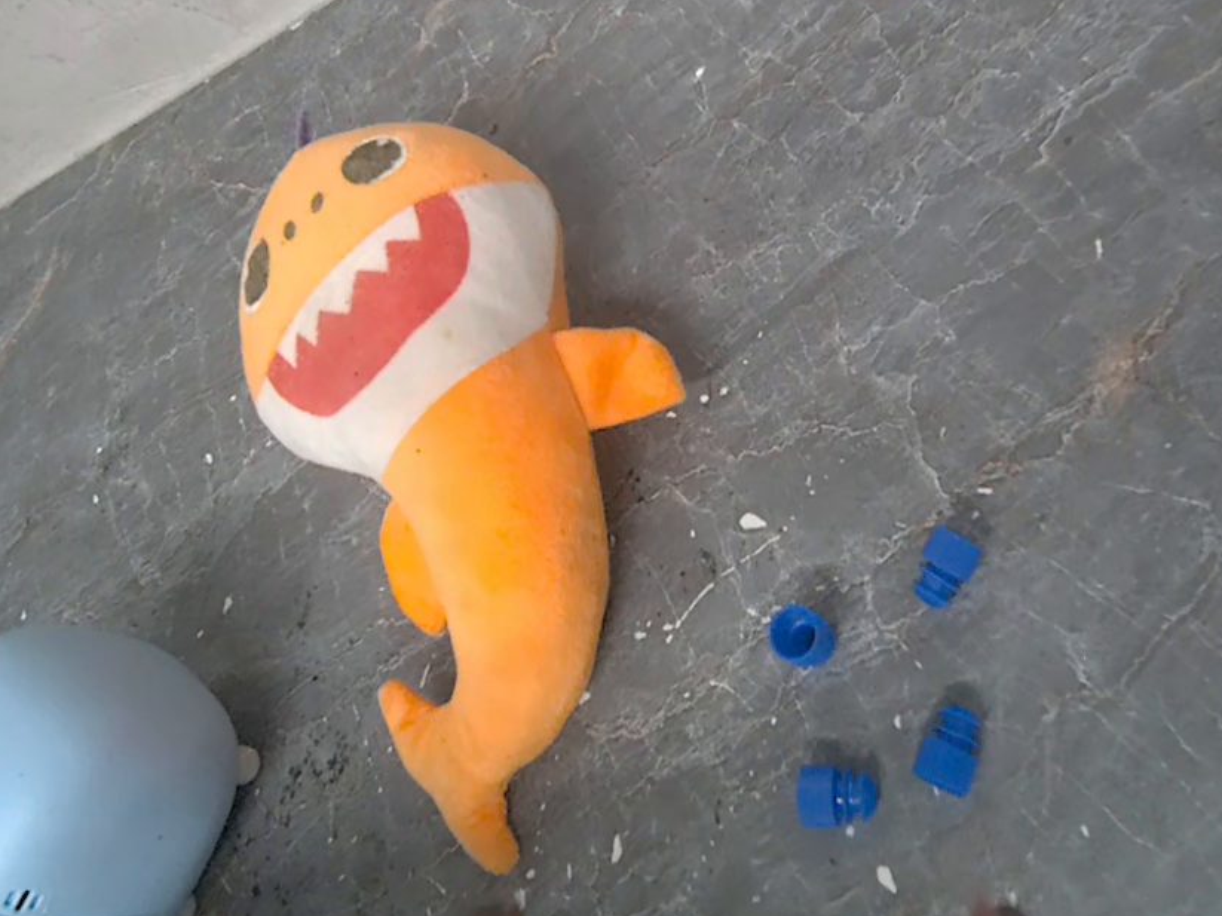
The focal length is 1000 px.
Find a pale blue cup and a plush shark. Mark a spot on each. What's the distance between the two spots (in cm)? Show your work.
Pale blue cup: at (42, 814), depth ~ 29.9 cm
Plush shark: at (462, 413), depth ~ 30.0 cm
Difference across the image ~ 16.9 cm
Depth difference = 30.0 - 29.9 = 0.1 cm
Distance = sqrt(difference across the image**2 + depth difference**2) = sqrt(16.9**2 + 0.1**2) = 16.9 cm
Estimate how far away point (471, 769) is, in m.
0.31
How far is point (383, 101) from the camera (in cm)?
48.0
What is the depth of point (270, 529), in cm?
41.5
